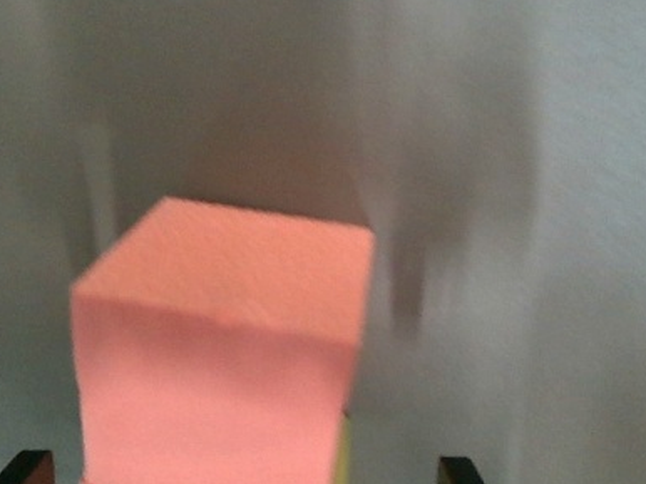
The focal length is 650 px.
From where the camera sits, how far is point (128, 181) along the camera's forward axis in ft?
0.61

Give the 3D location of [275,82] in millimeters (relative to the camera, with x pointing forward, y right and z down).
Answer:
(167, -12, -41)

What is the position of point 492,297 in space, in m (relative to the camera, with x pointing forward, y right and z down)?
(0.179, 0.046, 0.015)

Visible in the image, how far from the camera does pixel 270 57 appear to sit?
0.542ft

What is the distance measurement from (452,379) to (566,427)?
3.5cm

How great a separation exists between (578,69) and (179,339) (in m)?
0.11

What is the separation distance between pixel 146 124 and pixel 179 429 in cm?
8.6

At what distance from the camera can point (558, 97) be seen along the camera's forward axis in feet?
0.51

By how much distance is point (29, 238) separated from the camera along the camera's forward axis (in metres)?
0.20

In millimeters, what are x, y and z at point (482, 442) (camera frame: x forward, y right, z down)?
(198, 48, 61)

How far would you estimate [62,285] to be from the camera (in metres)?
0.21

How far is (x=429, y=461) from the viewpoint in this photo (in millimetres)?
205

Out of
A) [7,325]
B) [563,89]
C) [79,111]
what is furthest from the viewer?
[7,325]

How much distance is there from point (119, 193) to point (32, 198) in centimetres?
3.0

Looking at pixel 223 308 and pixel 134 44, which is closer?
pixel 223 308

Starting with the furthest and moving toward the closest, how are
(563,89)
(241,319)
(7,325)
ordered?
(7,325) → (563,89) → (241,319)

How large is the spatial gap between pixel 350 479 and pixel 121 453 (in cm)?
9.4

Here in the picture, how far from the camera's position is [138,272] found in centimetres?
14.0

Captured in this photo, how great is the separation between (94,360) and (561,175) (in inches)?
4.66

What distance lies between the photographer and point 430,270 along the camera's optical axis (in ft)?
0.59

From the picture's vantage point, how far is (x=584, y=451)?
0.19 m

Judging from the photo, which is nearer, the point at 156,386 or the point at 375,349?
the point at 156,386
